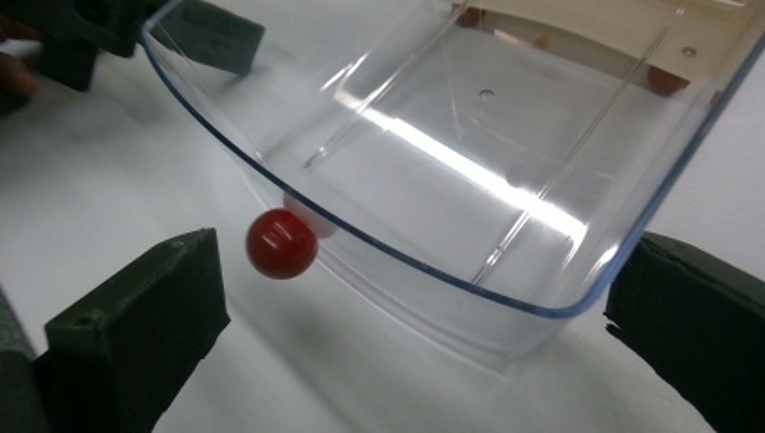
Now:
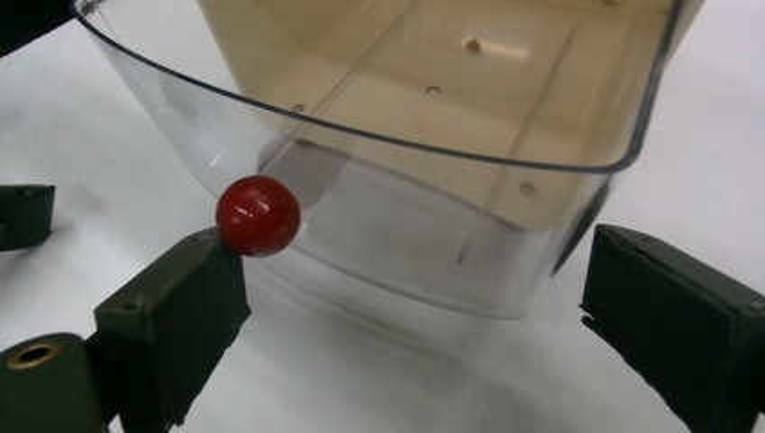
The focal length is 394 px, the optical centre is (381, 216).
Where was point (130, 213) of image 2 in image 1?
[312, 62]
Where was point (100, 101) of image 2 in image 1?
out of view
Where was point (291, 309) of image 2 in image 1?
[462, 135]
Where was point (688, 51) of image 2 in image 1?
out of view
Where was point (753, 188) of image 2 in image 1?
out of view
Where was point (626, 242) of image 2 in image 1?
on the gripper
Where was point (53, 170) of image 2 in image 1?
hidden
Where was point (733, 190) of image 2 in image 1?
out of view
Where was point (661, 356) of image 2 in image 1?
on the gripper
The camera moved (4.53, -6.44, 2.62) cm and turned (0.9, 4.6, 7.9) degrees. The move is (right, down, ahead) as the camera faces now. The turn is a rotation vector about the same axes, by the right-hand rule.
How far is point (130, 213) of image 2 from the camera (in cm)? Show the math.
Same point in image 1: (312, 62)
Lens distortion: small
Corrected for the turn = (312, 62) rotated by (-0.9, -4.6, -7.9) degrees = (259, 79)
Parallax in y = 79 - 213 = -134 px
Pixels from centre = 79 - 216 = -137 px
Depth = (focal length * move down - pixels from centre * move ahead) / parallax = (394 * (-6.44) - (-137) * 2.62) / (-134) = (-2537.36 - (-358.94)) / (-134) = -2178.42 / (-134) = 16.3 cm
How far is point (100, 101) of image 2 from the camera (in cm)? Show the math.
Same point in image 1: out of view, so can't triangulate
Depth ~ 20.5 cm
